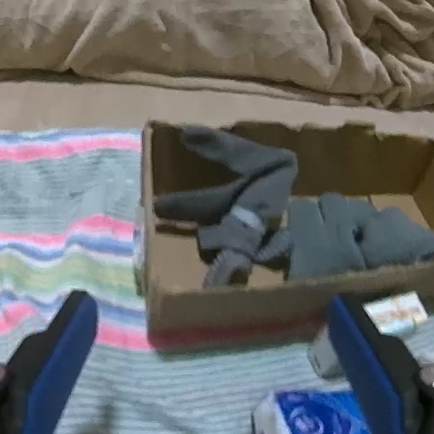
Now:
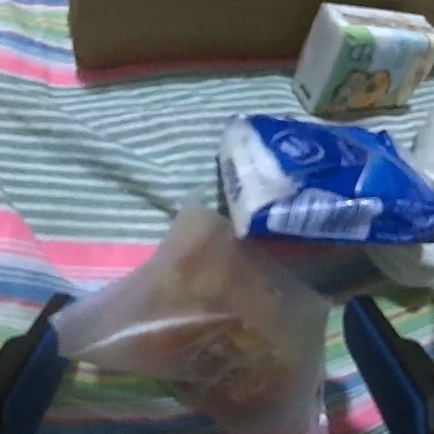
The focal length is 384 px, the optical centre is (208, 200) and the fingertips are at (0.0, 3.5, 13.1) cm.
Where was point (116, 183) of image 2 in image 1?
[183, 433]
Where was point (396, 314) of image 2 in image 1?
out of view
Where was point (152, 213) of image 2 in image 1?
out of view
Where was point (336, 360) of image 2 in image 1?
out of view
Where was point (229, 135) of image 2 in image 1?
[261, 412]
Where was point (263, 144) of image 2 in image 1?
[284, 422]
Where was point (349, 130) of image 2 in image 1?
[344, 397]
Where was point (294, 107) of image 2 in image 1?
[309, 373]
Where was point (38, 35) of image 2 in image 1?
[113, 296]
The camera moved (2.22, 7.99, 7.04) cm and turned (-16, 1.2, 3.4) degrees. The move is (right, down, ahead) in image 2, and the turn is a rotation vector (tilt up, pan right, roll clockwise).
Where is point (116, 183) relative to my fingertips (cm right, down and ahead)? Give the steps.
In image 1: (183, 433)
Lens distortion: too large to triangulate
Depth: about 13.7 cm
Right of the camera = (x - centre x) * depth / focal length = (116 - 208) * 13.7 / 384 = -3.3 cm
Down from the camera = (y - centre y) * depth / focal length = (183 - 200) * 13.7 / 384 = -0.6 cm
Offset = (right, down, depth) - fingertips = (-3.3, -0.6, 13.7) - (0.0, 3.5, 13.1) = (-3.3, -4.1, 0.6) cm
Between the fingers? no
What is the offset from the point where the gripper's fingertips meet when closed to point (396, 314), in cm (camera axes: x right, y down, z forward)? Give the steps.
In image 1: out of view, so can't triangulate
Depth: about 15.3 cm
Right of the camera: about 8.4 cm
Down from the camera: about 5.1 cm
Offset = (right, down, depth) - fingertips = (8.4, 5.1, 15.3) - (0.0, 3.5, 13.1) = (8.4, 1.6, 2.2) cm
Between the fingers? no
